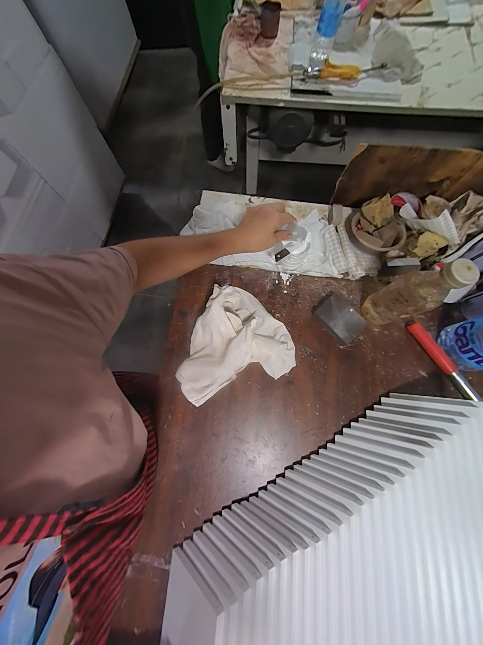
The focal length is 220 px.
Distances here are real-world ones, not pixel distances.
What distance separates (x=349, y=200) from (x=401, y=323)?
0.38 meters

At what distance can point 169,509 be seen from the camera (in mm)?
422

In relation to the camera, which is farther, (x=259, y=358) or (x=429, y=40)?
(x=429, y=40)

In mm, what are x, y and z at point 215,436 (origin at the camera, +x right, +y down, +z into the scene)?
(-54, 233, 444)

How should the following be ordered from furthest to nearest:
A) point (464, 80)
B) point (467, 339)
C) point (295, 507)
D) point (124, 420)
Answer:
point (464, 80) > point (467, 339) > point (295, 507) > point (124, 420)

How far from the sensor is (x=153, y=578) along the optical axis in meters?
0.40

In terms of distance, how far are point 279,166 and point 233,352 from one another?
1.60 metres

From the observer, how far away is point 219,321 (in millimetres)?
431

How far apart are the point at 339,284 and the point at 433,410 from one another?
0.998 ft

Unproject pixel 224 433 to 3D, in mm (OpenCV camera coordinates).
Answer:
(-34, 227, 444)

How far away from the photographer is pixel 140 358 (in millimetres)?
1462

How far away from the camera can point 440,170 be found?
506mm

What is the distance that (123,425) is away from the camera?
0.28 m

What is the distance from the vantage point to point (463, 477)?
1.084ft

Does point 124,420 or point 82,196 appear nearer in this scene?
point 124,420

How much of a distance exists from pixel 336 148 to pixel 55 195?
1679 millimetres

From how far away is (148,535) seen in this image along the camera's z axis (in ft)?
1.36

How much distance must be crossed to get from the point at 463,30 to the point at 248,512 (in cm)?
172.4

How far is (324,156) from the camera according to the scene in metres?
1.39

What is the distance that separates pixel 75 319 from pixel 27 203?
4.689ft

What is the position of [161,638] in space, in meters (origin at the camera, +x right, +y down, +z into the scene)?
(-0.138, 0.544, 0.374)

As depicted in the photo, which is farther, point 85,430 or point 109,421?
point 109,421

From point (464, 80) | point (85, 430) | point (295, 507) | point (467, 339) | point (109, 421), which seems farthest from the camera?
point (464, 80)
